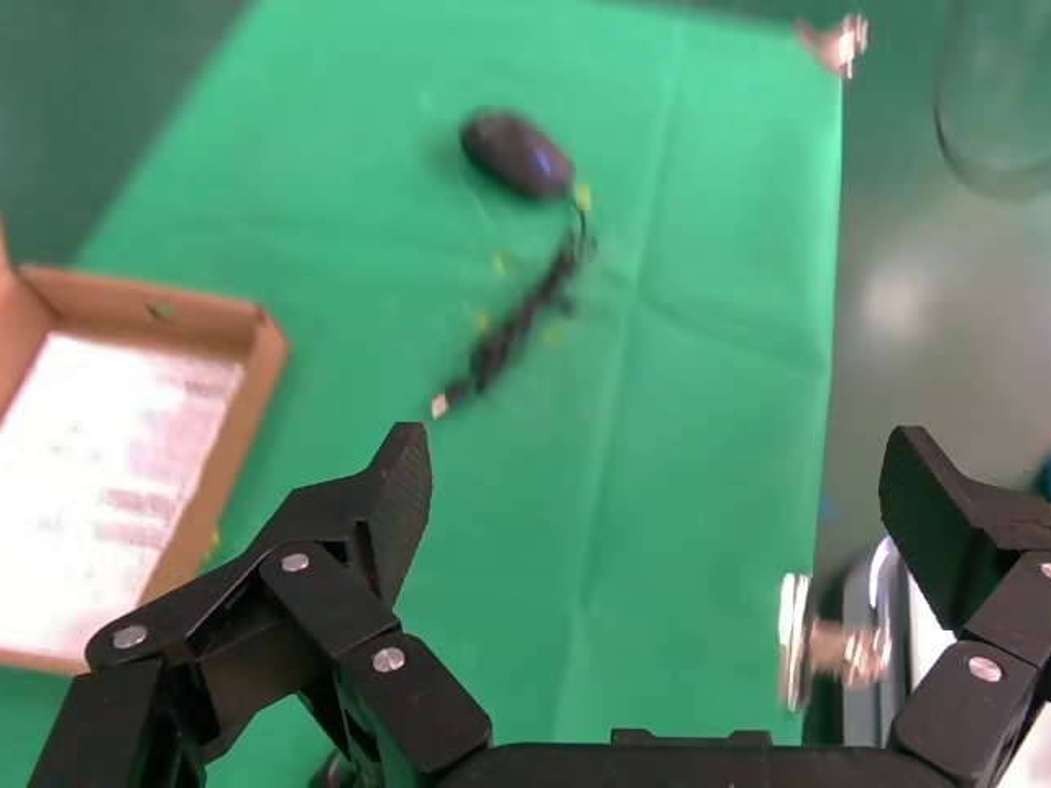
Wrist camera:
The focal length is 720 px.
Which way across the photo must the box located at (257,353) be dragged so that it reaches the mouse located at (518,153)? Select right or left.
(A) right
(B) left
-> (A) right
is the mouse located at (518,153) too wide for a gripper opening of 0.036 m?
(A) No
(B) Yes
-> (B) Yes
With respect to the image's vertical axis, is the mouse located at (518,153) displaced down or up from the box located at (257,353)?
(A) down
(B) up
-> (B) up
